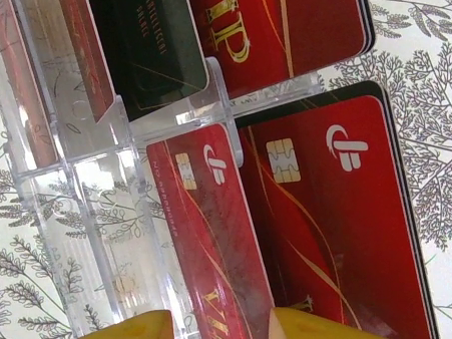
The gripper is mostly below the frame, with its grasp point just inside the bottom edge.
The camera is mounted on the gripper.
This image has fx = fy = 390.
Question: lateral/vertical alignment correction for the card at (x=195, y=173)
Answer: 0.7cm to the left, then 2.9cm up

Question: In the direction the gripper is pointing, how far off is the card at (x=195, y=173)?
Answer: 2.5cm

